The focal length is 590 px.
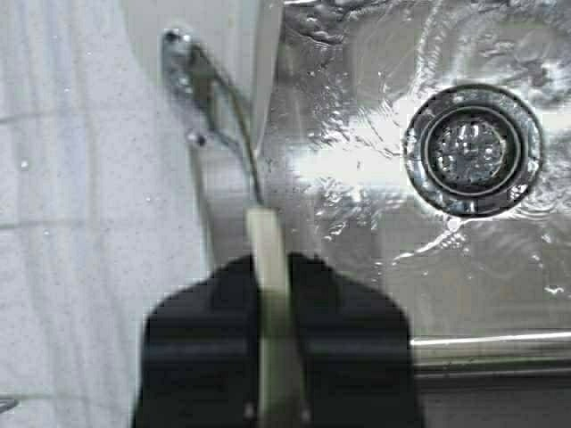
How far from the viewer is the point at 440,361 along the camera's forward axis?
0.454 m

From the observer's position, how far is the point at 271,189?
1.642 feet

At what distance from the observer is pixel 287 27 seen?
499 millimetres

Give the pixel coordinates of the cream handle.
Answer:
(268, 259)

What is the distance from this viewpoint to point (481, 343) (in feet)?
1.464

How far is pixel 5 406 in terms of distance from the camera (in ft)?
1.342
